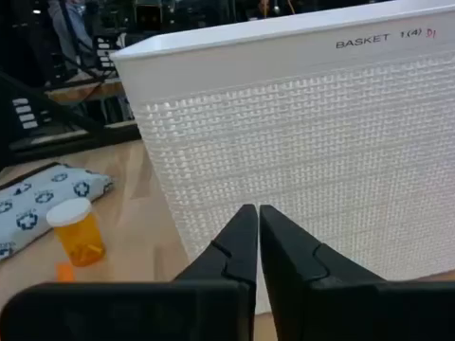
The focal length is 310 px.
Find the left/right offset of the round white cap relative to the tips of the gripper. I need it in millimetres.
192 to the left
Tool tip moves 100 millimeters along its heading. Still short of the round white cap afterwards? True or false?
True
